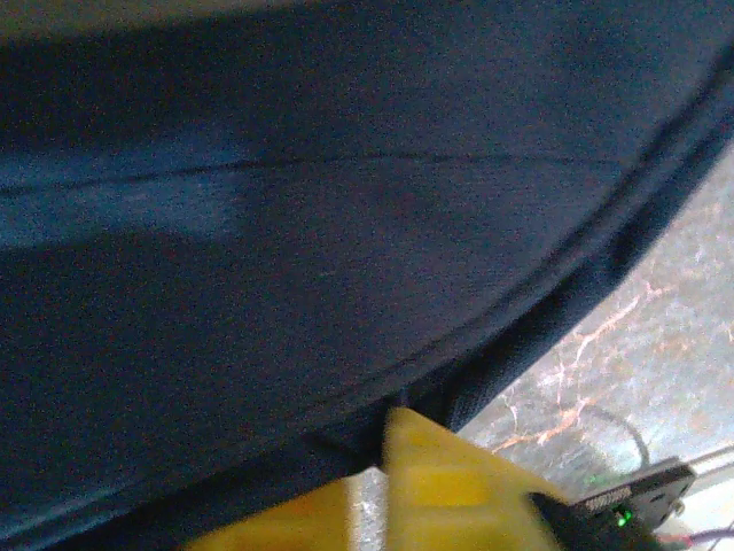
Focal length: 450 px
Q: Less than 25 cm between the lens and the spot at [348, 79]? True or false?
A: True.
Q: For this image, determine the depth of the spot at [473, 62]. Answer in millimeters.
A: 116 mm.
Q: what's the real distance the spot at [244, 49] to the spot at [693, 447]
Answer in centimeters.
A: 41.7 cm.
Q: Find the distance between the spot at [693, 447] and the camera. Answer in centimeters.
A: 34.5 cm.
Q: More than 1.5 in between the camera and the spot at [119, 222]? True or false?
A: True.
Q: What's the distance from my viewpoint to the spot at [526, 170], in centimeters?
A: 13.3 cm.
